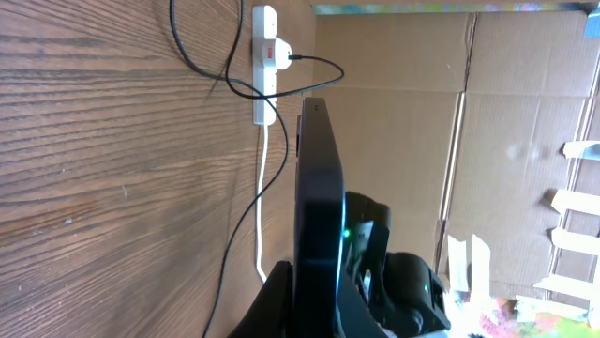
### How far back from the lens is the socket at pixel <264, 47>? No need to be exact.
20 inches.

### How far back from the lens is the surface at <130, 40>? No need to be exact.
11 inches.

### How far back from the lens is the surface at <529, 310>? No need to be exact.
35 inches.

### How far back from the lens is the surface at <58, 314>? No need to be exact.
10 inches.

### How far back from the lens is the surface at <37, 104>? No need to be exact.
9 inches.

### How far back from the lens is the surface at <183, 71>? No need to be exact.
14 inches.

